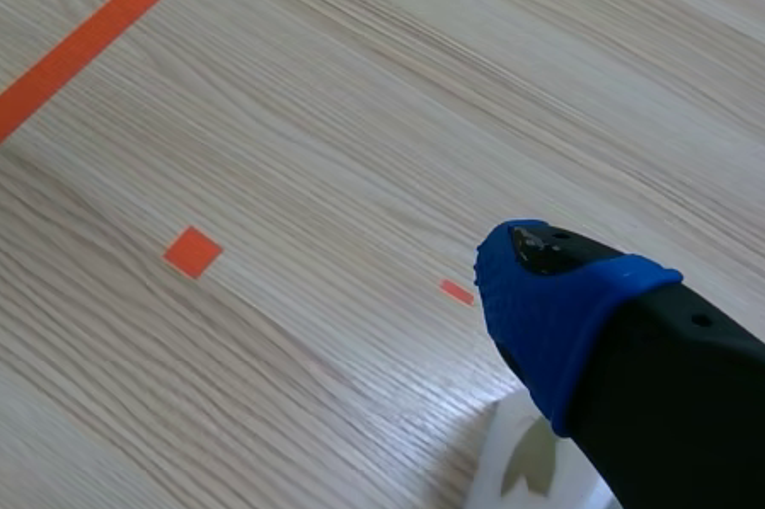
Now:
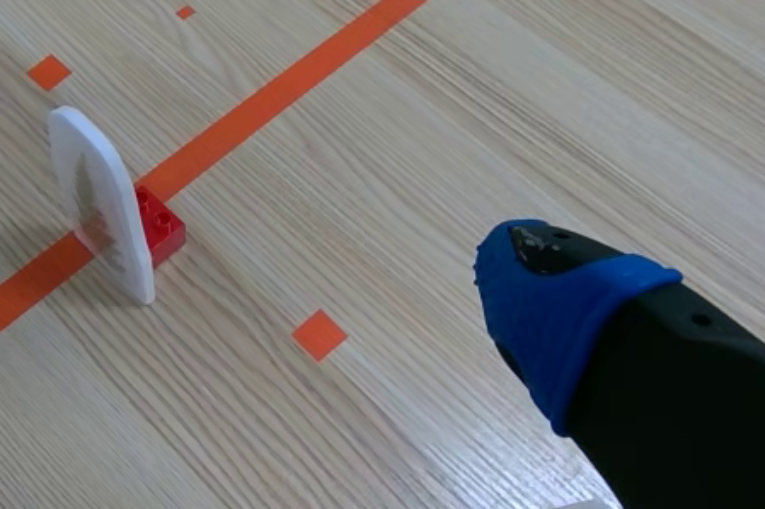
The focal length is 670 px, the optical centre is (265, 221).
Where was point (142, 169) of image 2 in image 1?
out of view
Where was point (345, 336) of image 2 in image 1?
[220, 249]
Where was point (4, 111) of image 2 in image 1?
out of view
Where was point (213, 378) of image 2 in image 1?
[83, 314]
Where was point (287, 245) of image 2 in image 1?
[146, 166]
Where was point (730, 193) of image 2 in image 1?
[578, 63]
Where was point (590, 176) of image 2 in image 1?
[447, 61]
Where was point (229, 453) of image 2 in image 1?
[110, 390]
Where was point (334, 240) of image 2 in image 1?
[197, 155]
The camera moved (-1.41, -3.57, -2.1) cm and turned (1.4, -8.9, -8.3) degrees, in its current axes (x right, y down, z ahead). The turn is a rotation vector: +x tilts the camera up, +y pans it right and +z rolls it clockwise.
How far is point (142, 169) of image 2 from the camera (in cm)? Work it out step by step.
In image 1: out of view, so can't triangulate
Estimated depth: about 36.5 cm
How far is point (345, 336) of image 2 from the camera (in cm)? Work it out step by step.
In image 1: (220, 249)
Lens distortion: small
With the camera's turn undone = (220, 249) rotated by (-1.4, 8.9, 8.3) degrees = (319, 266)
Shift in y = 266 - 336 = -70 px
Pixels from centre = 266 - 221 = 45 px
Depth = (focal length * move down - pixels from centre * move ahead) / shift = (670 * (-3.57) - 45 * (-2.1)) / (-70) = (-2391.9 - (-94.5)) / (-70) = -2297.4 / (-70) = 32.8 cm
